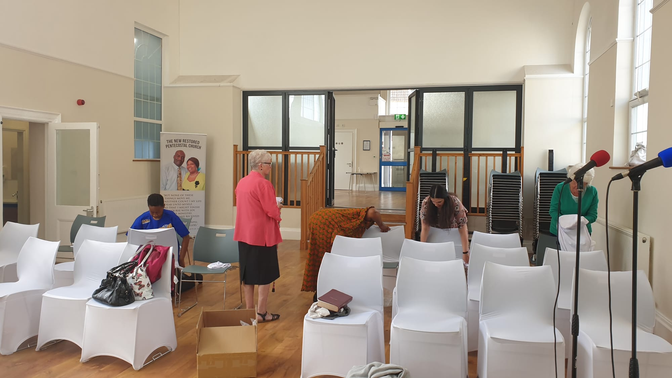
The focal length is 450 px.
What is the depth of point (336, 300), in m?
3.172
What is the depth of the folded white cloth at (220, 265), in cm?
457.0
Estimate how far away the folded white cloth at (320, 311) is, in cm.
311.1
